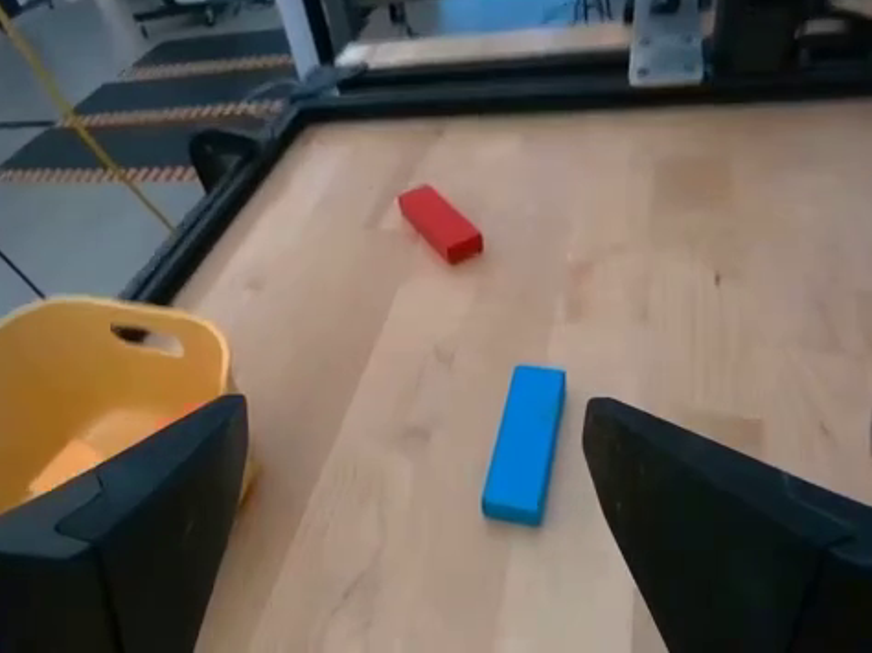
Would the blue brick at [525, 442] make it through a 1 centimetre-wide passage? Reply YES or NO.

NO

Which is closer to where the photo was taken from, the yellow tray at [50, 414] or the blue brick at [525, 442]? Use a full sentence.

Between the yellow tray at [50, 414] and the blue brick at [525, 442], the one that comes first in depth is the blue brick.

